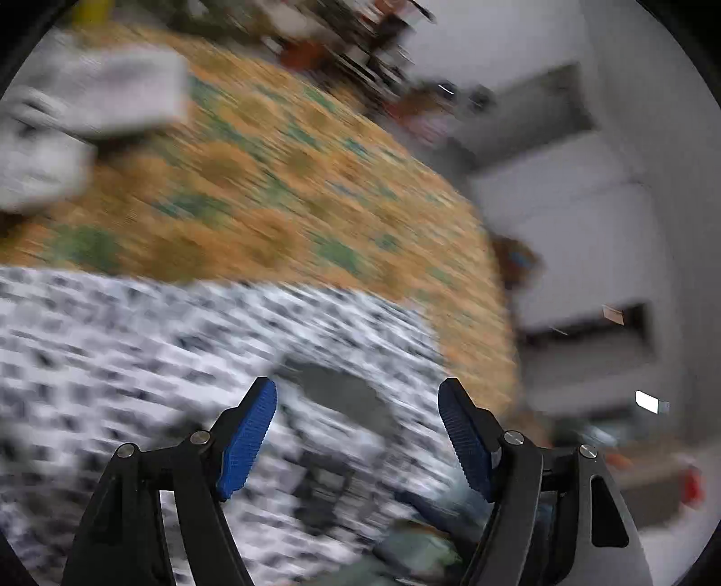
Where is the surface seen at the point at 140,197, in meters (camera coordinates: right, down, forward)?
(-0.157, -0.079, 0.142)

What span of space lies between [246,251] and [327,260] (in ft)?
0.282

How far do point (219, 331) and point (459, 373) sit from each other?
0.372 m

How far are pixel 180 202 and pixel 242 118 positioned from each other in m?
0.125

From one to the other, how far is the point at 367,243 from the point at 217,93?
9.75 inches

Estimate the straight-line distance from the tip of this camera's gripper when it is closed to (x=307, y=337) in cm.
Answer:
9.7

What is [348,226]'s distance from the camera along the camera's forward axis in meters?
0.302

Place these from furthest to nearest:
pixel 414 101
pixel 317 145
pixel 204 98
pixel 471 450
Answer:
1. pixel 414 101
2. pixel 317 145
3. pixel 204 98
4. pixel 471 450

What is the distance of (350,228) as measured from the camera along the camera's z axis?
11.98 inches

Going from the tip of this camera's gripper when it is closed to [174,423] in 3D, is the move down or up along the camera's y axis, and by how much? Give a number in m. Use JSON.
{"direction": "down", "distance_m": 0.034}

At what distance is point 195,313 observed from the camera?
15.8cm

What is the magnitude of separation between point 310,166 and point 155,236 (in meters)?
0.188

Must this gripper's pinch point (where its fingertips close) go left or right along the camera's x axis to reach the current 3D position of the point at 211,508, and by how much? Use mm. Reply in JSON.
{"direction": "left", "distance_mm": 34}

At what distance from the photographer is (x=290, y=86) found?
0.277 m

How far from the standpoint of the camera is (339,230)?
28.9 centimetres

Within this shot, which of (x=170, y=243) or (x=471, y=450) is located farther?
(x=170, y=243)

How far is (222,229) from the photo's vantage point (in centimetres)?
19.0

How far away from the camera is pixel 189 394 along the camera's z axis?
0.459ft

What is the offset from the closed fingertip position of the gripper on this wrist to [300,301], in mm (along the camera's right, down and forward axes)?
(-47, -40, 96)

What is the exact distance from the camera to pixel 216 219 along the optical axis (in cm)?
18.7

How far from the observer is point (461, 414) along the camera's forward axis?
90 mm

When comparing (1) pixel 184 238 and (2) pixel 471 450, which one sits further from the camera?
(1) pixel 184 238

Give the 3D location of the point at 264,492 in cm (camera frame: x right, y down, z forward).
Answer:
(-6.3, 12.5, 14.9)

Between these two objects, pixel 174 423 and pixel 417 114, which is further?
pixel 417 114

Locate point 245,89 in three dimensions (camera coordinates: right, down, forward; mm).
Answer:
(-128, -246, 223)

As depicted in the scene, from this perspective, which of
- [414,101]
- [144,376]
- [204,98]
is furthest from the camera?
[414,101]

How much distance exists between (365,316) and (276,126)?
9.12 inches
